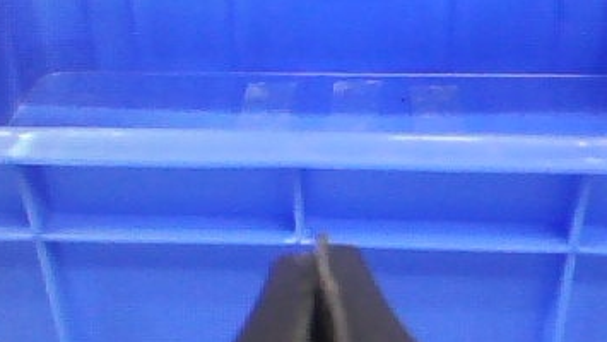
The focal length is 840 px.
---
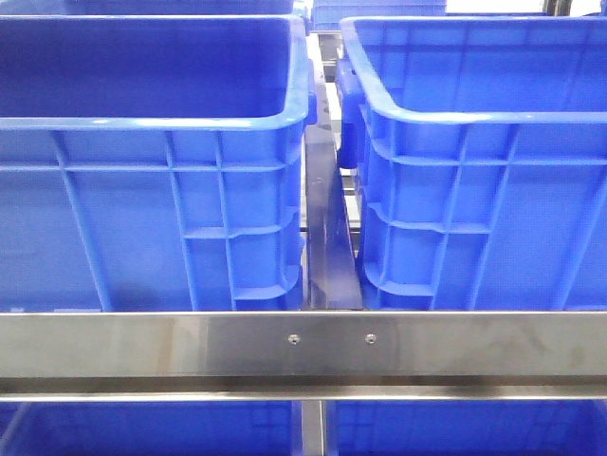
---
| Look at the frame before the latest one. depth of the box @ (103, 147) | 7.9 in |
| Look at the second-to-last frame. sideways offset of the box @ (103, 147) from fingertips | Left: 1.9 in |
